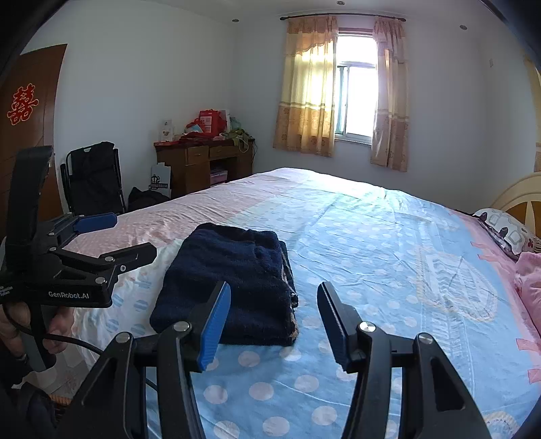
Is the spot at pixel (230, 68) farther from the camera than the dark brown desk near (202, 162), or is it the other way around?
A: the spot at pixel (230, 68)
B: the dark brown desk near (202, 162)
-> A
Depth to the spot at pixel (183, 102), please.
A: 2.90 metres
B: 1.92 metres
-> B
Check whether the distance from the camera to the spot at pixel (261, 309) exceeds 0.089 metres.
A: No
B: Yes
-> B
How far does the spot at pixel (242, 122) lie from the point of view of this shot?
A: 4.57 metres
B: 2.51 metres
C: 8.32 metres
-> B
